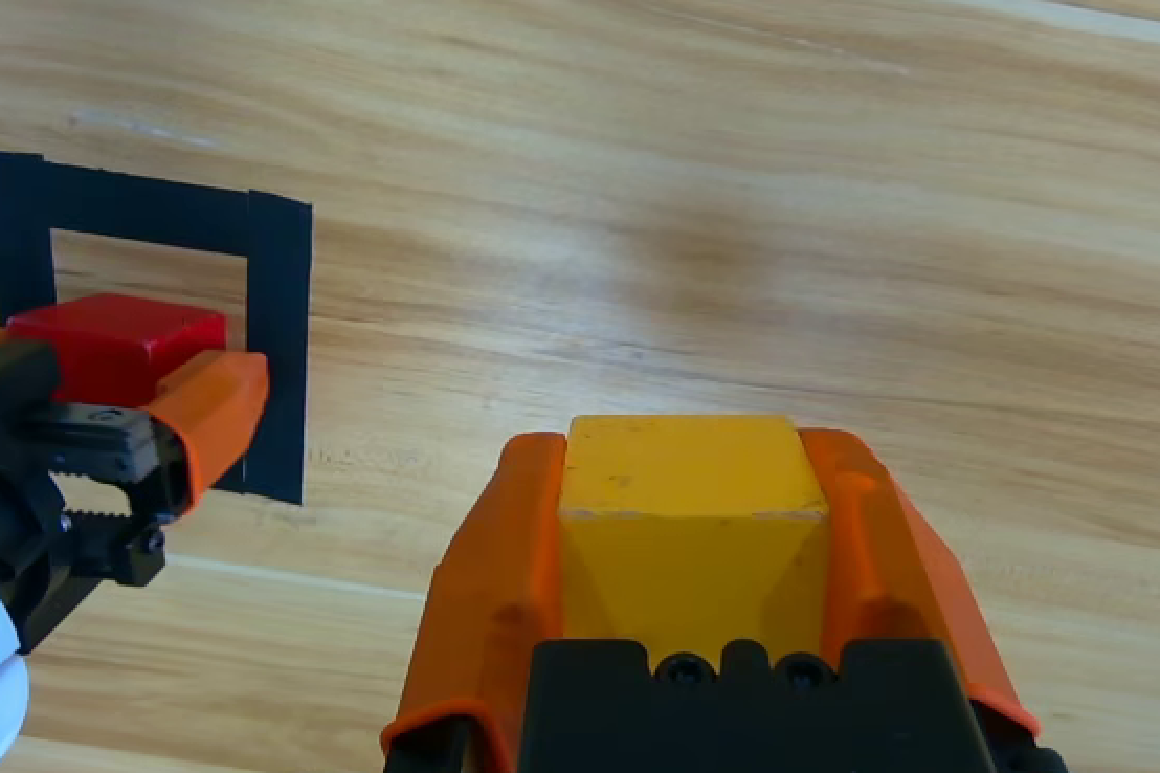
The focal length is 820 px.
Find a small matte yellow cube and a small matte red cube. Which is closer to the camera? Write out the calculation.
Small matte yellow cube: at (696, 514), depth ≈ 11.7 cm
Small matte red cube: at (118, 344), depth ≈ 22.1 cm
Comparison: 11.7 < 22.1
Answer: small matte yellow cube
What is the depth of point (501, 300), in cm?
25.7
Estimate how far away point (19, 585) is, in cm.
18.3
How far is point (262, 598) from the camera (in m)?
0.29
